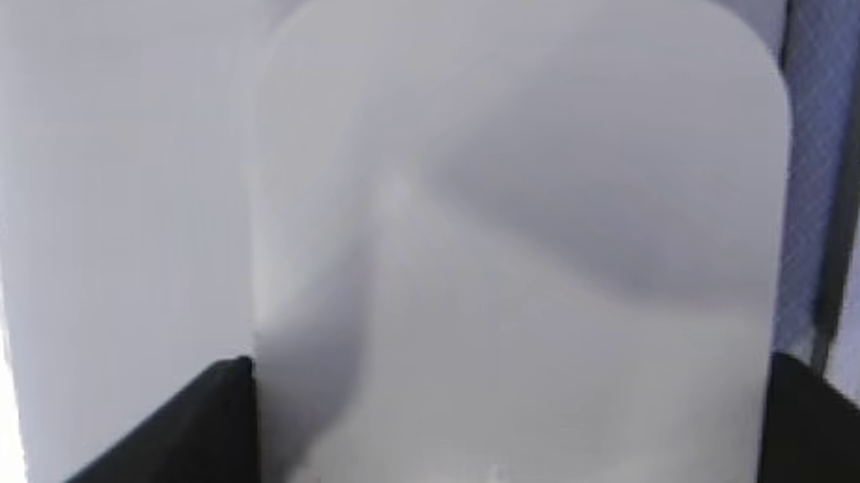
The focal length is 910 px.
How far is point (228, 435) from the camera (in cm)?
10.5
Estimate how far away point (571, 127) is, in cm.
10.2
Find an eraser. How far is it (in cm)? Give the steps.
Position in the image: (519, 276)
Opposite edges: (254, 340), (769, 346)
Size in the image = √((769 - 254)² + (346 - 340)²) = 515 px
Real size ≈ 6.0 cm
Depth = focal length · real size / size in the image = 910 · 6.0 / 515 = 10.6 cm
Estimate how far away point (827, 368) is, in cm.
13.6
